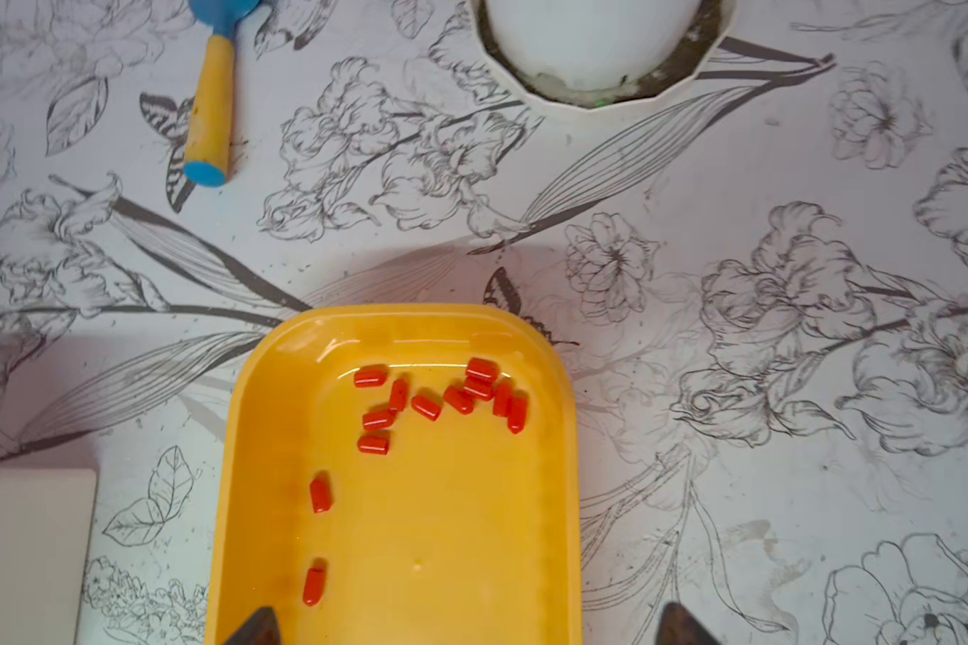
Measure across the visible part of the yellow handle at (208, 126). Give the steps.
Actual size ≈ 10.3 cm
Opposite edges: (204, 185), (216, 35)
Size in pixels = √((216 − 204)² + (185 − 35)²) = 150 px
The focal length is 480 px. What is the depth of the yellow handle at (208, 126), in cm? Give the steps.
Depth = focal length × actual size ÷ size in pixels = 480 × 10.3 ÷ 150 = 33.0 cm
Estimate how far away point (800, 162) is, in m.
0.288
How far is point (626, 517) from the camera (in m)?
0.264
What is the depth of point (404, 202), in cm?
31.3
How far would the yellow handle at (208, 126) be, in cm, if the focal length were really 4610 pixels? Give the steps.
Depth = focal length × actual size ÷ size in pixels = 4610 × 10.3 ÷ 150 = 316.6 cm
